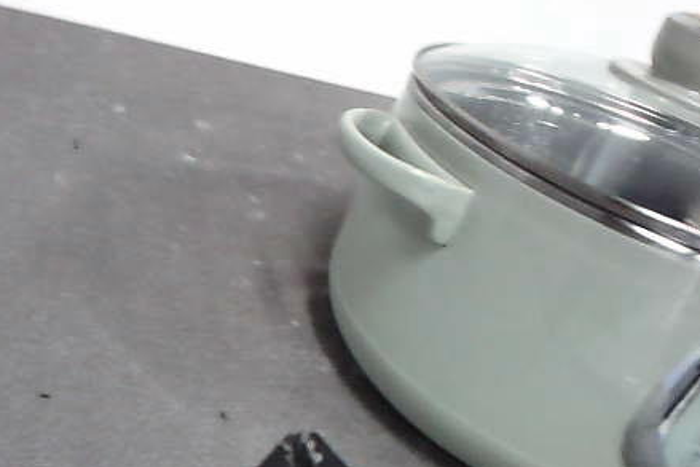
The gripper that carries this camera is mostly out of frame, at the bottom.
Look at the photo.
What's the forward offset of the pot at 565,266 from the fingertips along the tool axis?

Counting only the direction the gripper points, the pot at 565,266 is ahead of the jaw tips by 13.3 cm.

sideways offset the pot at 565,266 vs gripper

The horizontal offset in the image from the tool tip to the pot at 565,266 is 9.4 cm to the right.

